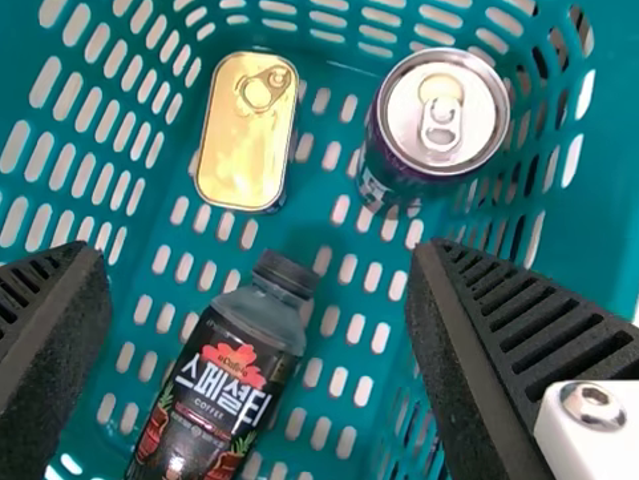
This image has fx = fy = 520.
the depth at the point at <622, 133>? 17.7 cm.
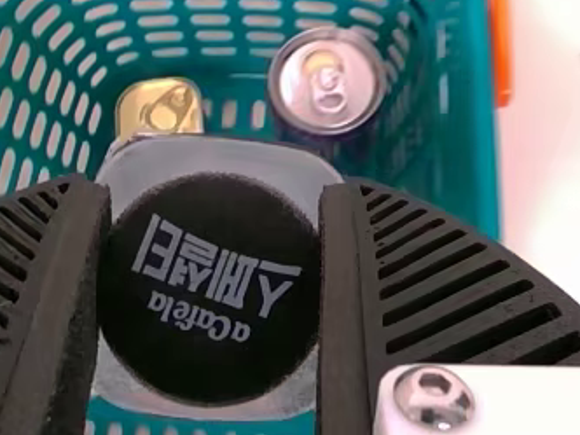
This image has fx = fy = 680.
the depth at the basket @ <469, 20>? 27.0 cm.
